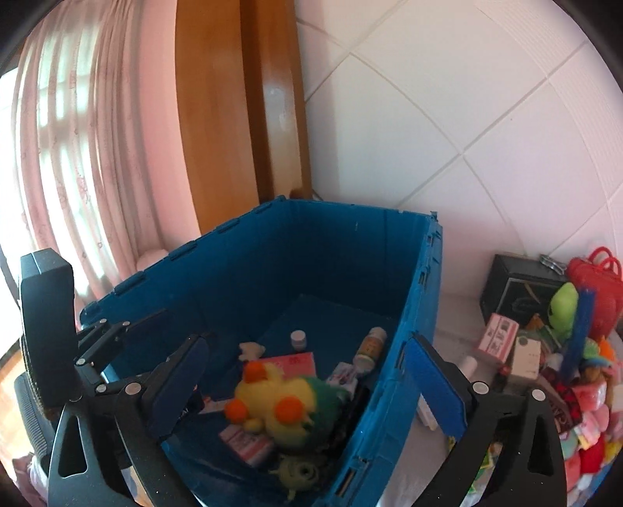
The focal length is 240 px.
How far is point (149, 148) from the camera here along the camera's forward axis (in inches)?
37.64

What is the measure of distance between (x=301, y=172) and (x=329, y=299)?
36.8 cm

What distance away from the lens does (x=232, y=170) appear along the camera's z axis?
2.065ft

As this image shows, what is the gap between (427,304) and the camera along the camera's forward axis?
23.1 cm

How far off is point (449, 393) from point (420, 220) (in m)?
0.478

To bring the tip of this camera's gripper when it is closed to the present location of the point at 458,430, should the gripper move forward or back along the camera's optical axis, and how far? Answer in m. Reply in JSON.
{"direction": "back", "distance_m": 0.072}

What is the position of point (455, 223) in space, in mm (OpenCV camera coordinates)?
(420, -121, 581)

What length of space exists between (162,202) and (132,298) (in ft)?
3.336

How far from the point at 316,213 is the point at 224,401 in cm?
48.9

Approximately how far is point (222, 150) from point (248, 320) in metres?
0.477

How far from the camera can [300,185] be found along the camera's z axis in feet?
2.055

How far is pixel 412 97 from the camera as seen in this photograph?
1.524ft

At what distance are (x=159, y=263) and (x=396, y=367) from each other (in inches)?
14.73

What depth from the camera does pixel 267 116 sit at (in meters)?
0.552

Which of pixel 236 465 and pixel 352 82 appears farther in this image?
pixel 352 82

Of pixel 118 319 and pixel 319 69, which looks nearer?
pixel 118 319

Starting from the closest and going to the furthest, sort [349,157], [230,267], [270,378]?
[270,378] → [230,267] → [349,157]

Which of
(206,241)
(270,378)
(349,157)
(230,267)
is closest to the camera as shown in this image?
(270,378)

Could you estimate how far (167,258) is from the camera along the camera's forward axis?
0.362 metres

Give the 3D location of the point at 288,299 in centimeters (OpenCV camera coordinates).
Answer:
(-5.3, 9.5, 69.5)

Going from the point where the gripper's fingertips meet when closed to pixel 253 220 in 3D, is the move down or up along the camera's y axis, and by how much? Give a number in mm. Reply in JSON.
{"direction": "up", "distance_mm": 140}

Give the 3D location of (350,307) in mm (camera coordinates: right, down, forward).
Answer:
(123, 118, 672)

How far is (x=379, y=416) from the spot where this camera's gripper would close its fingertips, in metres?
0.076

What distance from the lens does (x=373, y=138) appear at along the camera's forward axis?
1.868 ft

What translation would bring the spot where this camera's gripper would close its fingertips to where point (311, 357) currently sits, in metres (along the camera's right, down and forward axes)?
(0.008, 0.150, 0.342)

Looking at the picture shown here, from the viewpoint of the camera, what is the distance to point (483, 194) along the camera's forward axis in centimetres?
50.3

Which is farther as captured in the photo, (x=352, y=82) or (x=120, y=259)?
(x=120, y=259)
